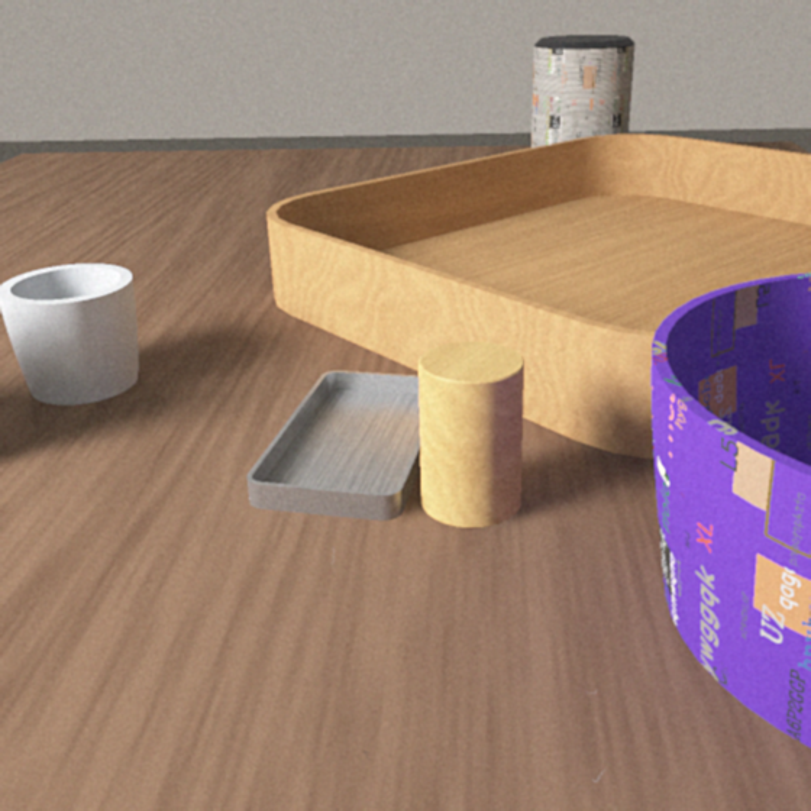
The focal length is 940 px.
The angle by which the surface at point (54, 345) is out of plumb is 4 deg.
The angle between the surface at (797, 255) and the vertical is 90 deg.
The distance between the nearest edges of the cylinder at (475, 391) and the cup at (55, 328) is 15.5 cm.
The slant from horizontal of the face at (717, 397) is 82 deg.
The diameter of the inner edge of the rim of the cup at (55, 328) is 4.5 cm.
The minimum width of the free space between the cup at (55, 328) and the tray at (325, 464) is 8.5 cm.
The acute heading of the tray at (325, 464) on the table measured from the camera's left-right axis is 77 deg.
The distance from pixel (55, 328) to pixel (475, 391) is 19.2 cm.
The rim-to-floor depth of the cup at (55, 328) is 4.4 cm.
